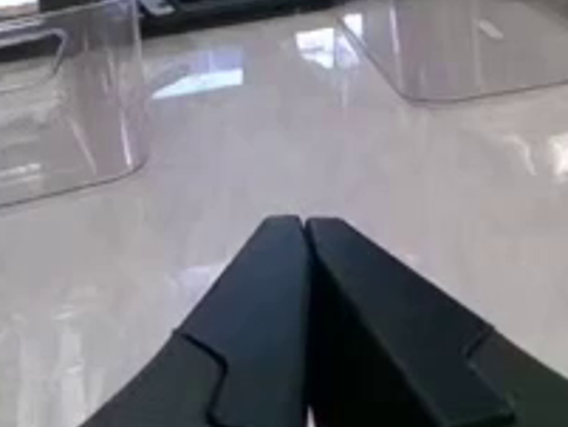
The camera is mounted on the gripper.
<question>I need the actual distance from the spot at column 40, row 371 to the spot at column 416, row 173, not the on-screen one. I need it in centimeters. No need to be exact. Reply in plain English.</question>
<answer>In the real scene, the spot at column 40, row 371 and the spot at column 416, row 173 are separated by 23 cm, point to point.</answer>
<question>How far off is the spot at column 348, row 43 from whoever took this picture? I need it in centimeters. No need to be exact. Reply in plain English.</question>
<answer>From the lens, the spot at column 348, row 43 is about 68 cm away.</answer>
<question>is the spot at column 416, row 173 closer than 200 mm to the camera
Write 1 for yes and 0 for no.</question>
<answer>0</answer>
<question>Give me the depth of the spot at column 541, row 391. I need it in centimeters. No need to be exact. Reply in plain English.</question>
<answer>Relative to the camera, the spot at column 541, row 391 sits at a depth of 7 cm.</answer>
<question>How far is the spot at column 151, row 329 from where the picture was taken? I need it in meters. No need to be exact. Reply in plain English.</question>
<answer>From the lens, the spot at column 151, row 329 is about 0.40 m away.</answer>
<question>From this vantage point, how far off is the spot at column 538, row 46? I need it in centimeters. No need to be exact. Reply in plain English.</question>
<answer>The spot at column 538, row 46 appears at a camera distance of 57 cm.</answer>
